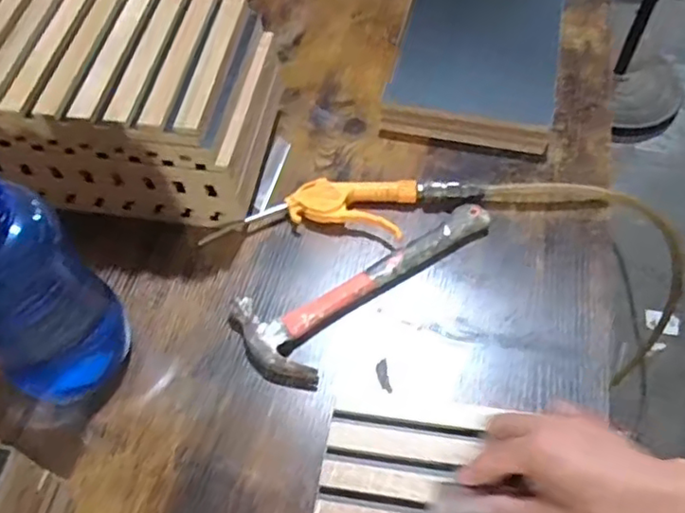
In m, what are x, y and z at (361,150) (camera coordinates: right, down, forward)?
(0.021, -0.120, 0.704)

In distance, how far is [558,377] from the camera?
551mm

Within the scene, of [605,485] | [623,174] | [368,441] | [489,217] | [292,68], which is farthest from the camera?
[623,174]

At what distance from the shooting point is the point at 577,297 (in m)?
0.602

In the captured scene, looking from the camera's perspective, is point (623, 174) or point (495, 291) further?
point (623, 174)

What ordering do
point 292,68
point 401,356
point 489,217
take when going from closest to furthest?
point 401,356 → point 489,217 → point 292,68

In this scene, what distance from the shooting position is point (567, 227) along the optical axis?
642mm

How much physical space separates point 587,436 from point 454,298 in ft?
0.653

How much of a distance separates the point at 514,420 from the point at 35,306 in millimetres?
359

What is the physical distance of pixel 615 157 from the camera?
180.0 cm

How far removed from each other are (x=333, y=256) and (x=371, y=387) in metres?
0.148

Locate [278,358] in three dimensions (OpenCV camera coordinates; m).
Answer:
(-0.056, 0.089, 0.549)

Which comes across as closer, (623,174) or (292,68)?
(292,68)

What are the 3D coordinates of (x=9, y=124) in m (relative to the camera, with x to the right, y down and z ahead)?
(-0.289, -0.115, 0.549)

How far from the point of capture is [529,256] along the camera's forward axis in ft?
2.048

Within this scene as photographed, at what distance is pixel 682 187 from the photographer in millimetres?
1794

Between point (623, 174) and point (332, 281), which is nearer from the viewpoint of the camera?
point (332, 281)

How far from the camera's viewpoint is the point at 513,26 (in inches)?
40.13

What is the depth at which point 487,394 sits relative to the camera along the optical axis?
0.546 metres

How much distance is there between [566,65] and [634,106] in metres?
1.345

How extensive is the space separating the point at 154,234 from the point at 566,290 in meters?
0.457

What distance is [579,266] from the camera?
61.9 centimetres

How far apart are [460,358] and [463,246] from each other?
116 millimetres
